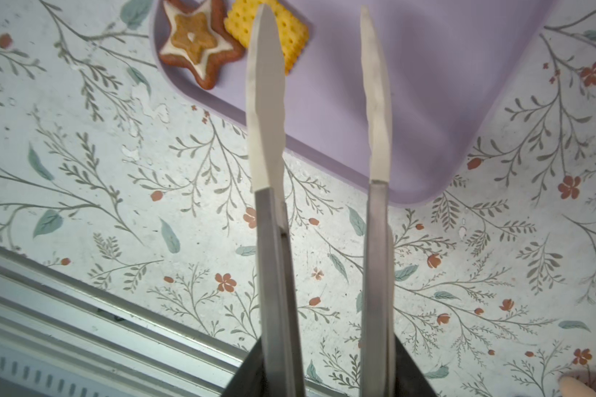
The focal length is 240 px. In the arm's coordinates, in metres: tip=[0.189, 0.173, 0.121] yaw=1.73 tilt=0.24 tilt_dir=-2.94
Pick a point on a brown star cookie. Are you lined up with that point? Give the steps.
Brown star cookie: pixel (199, 47)
Where the gripper would land: (331, 238)
Offset right in the image ~ -0.082 m
Offset up in the image ~ 0.126 m
Image right, in the arm's axes = (cos(yaw), sin(yaw)) = (cos(1.73), sin(1.73)) = (-0.159, 0.987)
Image up, in the arm's axes = (-sin(yaw), cos(yaw)) = (-0.987, -0.159)
Move = offset right * image right + offset up * image up = -0.082 * (-0.159, 0.987) + 0.126 * (-0.987, -0.159) = (-0.111, -0.101) m
Target = tip + move = (0.189, 0.173) + (-0.111, -0.101) = (0.078, 0.072) m
Distance to move = sqrt((-0.111)**2 + (-0.101)**2) = 0.150 m
Lined up (within 0.02 m)? 0.150 >= 0.02, so no
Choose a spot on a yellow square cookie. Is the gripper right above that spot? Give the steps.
Yellow square cookie: pixel (293, 33)
Where the gripper would land: (331, 238)
Offset right in the image ~ -0.025 m
Offset up in the image ~ 0.136 m
Image right, in the arm's axes = (cos(yaw), sin(yaw)) = (cos(1.73), sin(1.73)) = (-0.159, 0.987)
Image up, in the arm's axes = (-sin(yaw), cos(yaw)) = (-0.987, -0.159)
Move = offset right * image right + offset up * image up = -0.025 * (-0.159, 0.987) + 0.136 * (-0.987, -0.159) = (-0.130, -0.046) m
Target = tip + move = (0.189, 0.173) + (-0.130, -0.046) = (0.059, 0.127) m
Distance to move = sqrt((-0.130)**2 + (-0.046)**2) = 0.138 m
Lined up (within 0.02 m)? 0.138 >= 0.02, so no
